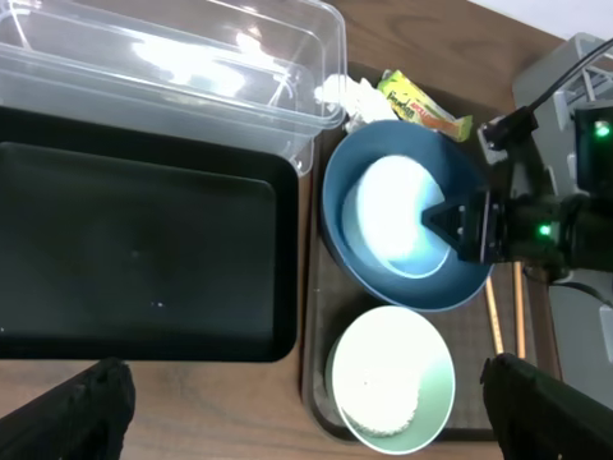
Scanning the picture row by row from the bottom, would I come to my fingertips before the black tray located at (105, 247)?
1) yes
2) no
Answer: 1)
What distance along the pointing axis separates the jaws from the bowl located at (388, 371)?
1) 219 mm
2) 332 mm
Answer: 1)
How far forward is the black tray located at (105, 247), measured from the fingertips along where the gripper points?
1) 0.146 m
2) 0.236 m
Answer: 2)
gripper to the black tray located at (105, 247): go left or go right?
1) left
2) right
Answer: 1)
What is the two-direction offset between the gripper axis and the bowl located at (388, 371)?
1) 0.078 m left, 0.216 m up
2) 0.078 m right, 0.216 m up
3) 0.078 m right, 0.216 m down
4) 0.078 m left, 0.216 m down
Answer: 3)
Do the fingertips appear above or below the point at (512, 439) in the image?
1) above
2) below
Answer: 1)
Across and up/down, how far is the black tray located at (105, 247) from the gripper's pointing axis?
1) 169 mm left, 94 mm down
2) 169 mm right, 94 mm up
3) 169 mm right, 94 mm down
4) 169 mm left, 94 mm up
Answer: 1)
